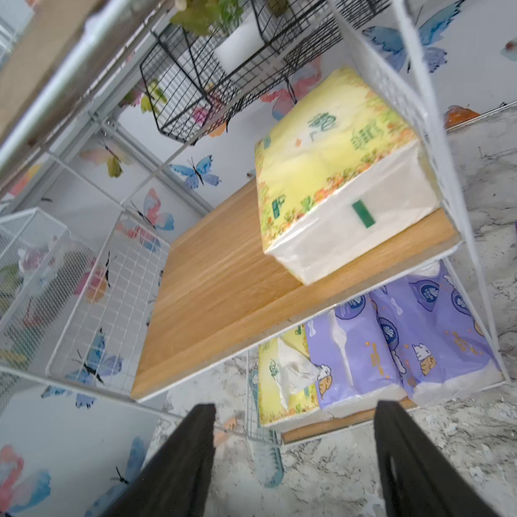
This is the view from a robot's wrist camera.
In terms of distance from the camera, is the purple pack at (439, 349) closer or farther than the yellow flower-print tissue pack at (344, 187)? farther
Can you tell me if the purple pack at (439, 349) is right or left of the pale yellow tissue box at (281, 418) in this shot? right
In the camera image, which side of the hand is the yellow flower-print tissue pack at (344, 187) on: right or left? right
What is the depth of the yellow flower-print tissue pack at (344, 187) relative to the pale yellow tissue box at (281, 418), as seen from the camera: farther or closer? closer
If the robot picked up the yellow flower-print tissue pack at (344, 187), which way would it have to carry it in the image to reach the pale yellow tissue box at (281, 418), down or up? down
